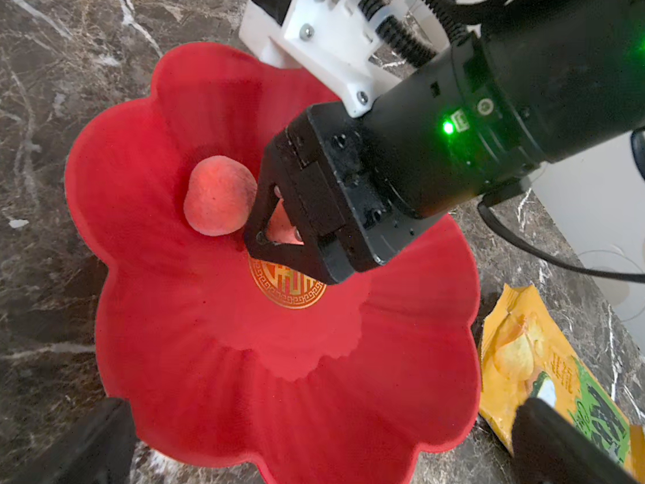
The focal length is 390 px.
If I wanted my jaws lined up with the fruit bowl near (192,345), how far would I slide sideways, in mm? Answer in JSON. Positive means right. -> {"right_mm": -63}
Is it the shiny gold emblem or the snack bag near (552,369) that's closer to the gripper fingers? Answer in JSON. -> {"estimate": "shiny gold emblem"}
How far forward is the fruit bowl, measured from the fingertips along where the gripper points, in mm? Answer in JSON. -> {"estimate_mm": 75}
